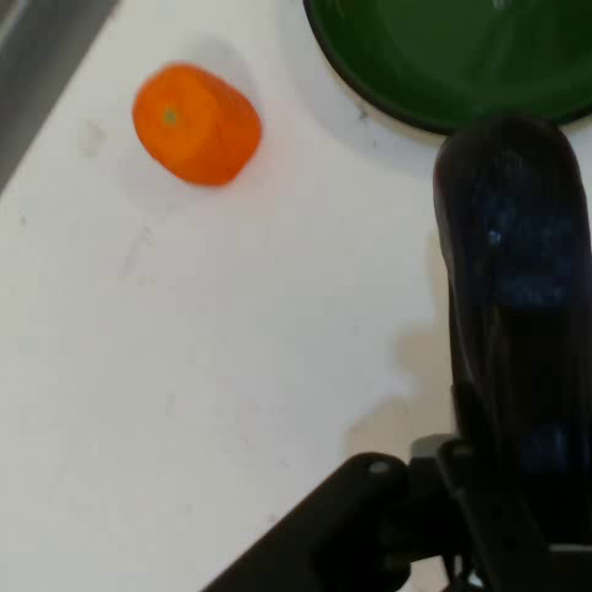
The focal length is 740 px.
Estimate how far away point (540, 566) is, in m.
0.10
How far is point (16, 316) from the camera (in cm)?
47.8
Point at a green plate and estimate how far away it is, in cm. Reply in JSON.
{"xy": [492, 63], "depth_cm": 40.1}
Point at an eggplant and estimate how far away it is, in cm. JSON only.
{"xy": [522, 297], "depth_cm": 15.8}
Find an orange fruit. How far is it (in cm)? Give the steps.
Pixel: (196, 122)
Endpoints: (161, 165), (227, 82)
Span in pixels = √((227 - 161)² + (165 - 82)²) = 106 px
Physical span ≈ 6.0 cm
Distance = focal length × physical span / span in pixels = 740 × 6.0 / 106 = 41.9 cm
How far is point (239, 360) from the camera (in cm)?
43.1
